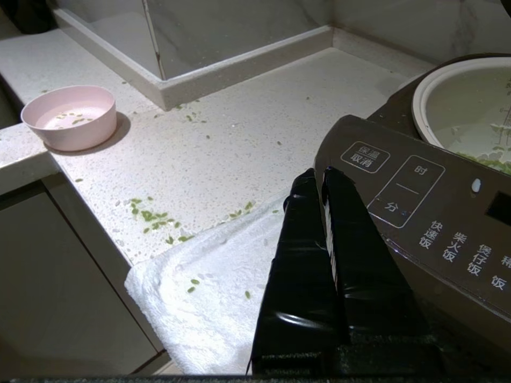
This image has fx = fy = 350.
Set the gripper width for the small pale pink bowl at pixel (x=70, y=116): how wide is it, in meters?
approximately 0.125m
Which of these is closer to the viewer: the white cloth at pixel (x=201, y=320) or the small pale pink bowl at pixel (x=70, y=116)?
the white cloth
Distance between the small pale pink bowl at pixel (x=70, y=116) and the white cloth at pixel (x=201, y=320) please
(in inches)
approximately 16.1in
